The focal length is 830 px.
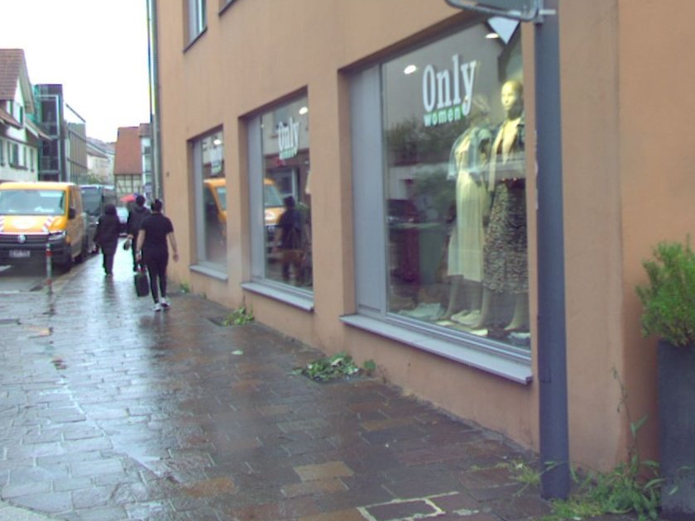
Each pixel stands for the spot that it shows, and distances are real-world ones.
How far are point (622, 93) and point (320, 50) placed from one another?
433cm

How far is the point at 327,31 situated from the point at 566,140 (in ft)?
13.4

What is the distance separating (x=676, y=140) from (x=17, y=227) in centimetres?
1815

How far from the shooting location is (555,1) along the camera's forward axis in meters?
3.95

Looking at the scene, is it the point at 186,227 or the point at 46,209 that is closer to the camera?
the point at 186,227

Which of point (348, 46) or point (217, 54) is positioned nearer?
point (348, 46)

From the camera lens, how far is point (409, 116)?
6.98 meters

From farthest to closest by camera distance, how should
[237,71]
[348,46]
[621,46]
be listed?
[237,71], [348,46], [621,46]

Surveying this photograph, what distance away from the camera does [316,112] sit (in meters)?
8.00

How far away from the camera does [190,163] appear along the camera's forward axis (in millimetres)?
14651

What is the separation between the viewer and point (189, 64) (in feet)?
46.2

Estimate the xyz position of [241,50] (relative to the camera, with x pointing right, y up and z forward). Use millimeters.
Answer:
(-1406, 2687, 10707)

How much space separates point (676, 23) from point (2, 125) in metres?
45.8

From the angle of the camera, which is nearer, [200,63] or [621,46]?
[621,46]

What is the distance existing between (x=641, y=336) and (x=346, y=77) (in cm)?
419

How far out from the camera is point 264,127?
34.4ft

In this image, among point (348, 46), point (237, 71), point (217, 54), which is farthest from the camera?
point (217, 54)

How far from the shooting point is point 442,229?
24.7 ft

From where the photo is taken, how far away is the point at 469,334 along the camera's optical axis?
637 centimetres

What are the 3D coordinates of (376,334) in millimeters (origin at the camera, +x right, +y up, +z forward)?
(230, -599, 6980)

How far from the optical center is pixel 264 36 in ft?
31.5

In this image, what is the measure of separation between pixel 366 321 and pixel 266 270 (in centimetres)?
341

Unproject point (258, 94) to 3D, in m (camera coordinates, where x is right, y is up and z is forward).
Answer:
(-1.11, 1.98, 10.04)
